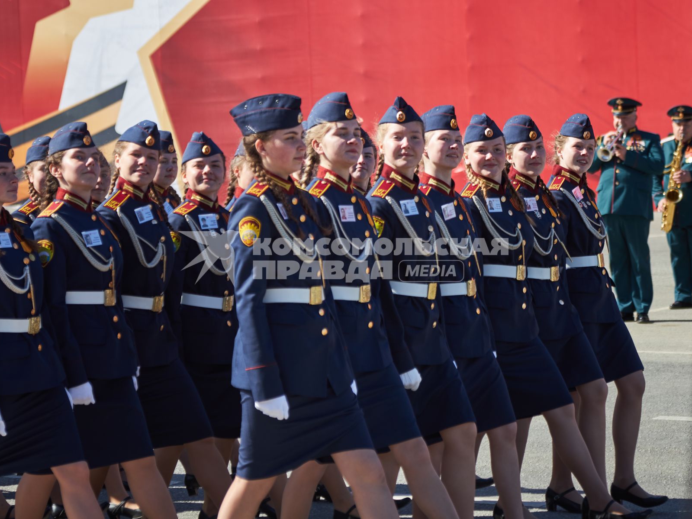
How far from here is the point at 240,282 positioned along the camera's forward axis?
7691mm

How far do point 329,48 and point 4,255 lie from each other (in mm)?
17302

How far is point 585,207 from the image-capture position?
11588mm

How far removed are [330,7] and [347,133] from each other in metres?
17.1

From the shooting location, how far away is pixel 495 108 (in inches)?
996

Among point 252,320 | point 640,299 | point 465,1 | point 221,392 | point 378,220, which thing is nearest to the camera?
point 252,320

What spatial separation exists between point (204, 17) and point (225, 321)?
51.7 feet

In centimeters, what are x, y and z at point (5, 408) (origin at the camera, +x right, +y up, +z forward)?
(-126, -55, 846)

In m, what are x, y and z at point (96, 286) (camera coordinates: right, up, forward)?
(-1.04, -0.11, 9.51)

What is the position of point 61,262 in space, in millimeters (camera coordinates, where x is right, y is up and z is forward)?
(-1148, -10, 9186)

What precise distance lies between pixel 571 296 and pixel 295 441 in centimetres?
400

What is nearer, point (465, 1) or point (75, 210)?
point (75, 210)

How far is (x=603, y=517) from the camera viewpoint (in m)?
9.95

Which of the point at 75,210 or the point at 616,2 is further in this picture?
the point at 616,2

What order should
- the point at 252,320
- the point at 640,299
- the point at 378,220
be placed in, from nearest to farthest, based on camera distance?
the point at 252,320 < the point at 378,220 < the point at 640,299

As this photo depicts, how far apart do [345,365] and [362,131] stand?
9.37 ft

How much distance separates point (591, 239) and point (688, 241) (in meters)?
11.3

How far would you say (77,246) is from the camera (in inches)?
371

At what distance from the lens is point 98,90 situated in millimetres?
27058

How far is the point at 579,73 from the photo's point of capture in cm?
2502

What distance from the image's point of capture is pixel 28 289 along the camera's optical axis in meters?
8.62

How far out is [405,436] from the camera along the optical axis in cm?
829

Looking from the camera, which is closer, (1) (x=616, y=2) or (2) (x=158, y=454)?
(2) (x=158, y=454)
